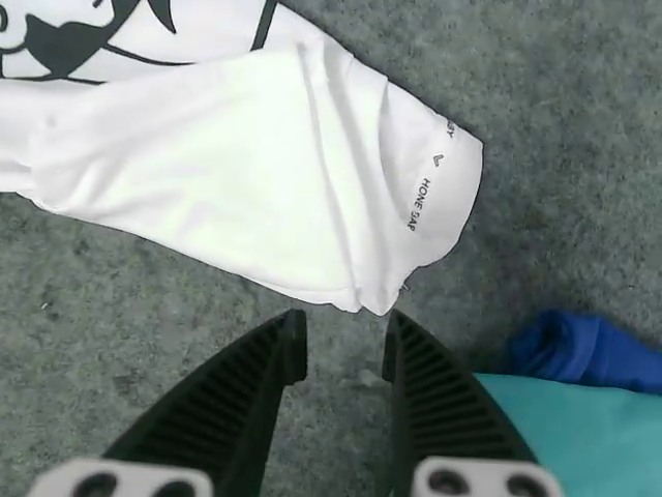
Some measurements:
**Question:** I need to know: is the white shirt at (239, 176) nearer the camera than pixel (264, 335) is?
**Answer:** No

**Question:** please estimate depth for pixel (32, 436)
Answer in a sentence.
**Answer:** The photo places pixel (32, 436) at a depth of 222 millimetres.

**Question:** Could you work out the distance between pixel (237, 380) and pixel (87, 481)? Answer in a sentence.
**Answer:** The estimated distance from pixel (87, 481) to pixel (237, 380) is 35 millimetres.

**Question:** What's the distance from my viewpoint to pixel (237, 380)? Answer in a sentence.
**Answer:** Along the camera's viewing axis, pixel (237, 380) is 101 millimetres out.

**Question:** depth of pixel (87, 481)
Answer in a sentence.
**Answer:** The scene depth at pixel (87, 481) is 70 millimetres.

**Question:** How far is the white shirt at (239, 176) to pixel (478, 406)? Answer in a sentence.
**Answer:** A straight line from the white shirt at (239, 176) to pixel (478, 406) would be 151 millimetres long.

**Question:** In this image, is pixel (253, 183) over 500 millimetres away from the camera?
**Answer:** No

